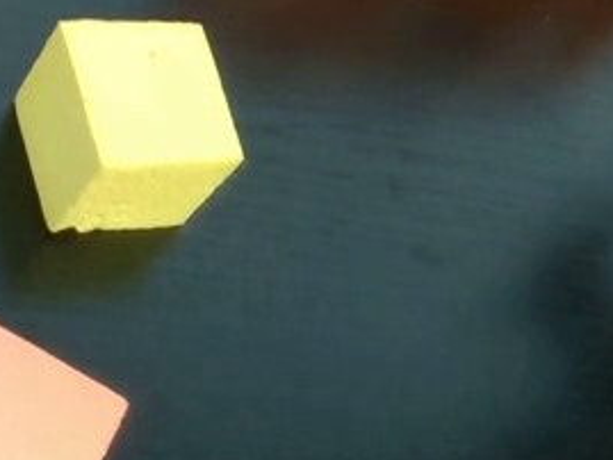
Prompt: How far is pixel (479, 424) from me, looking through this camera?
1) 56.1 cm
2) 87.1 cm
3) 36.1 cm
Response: 3)

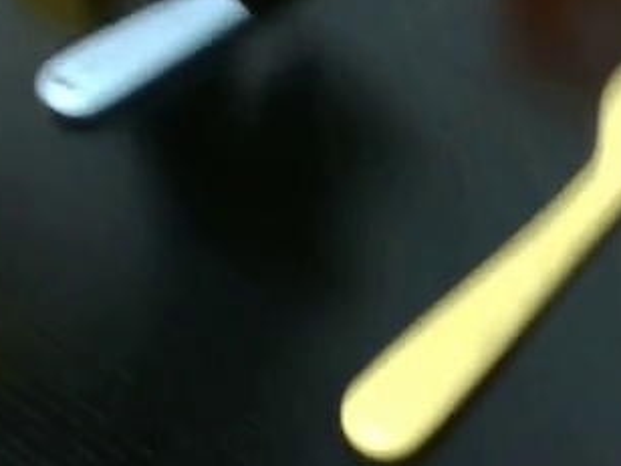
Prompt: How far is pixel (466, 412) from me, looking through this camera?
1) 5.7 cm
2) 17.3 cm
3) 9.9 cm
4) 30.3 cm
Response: 4)

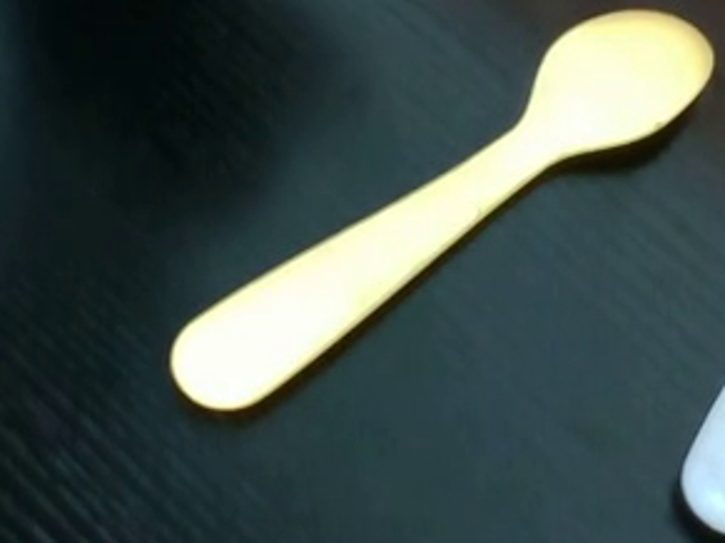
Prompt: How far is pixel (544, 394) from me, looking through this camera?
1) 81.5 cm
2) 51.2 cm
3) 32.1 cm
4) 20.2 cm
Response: 3)

